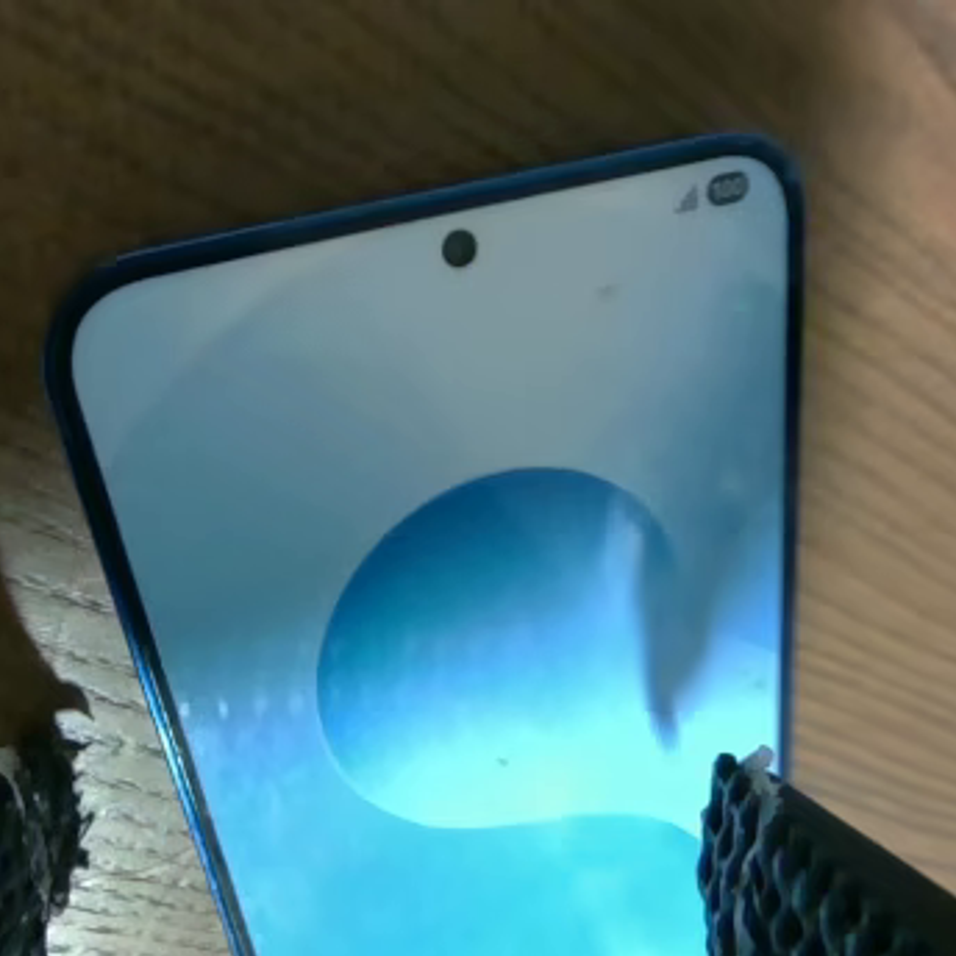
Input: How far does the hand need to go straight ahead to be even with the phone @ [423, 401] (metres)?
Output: Approx. 0.010 metres.
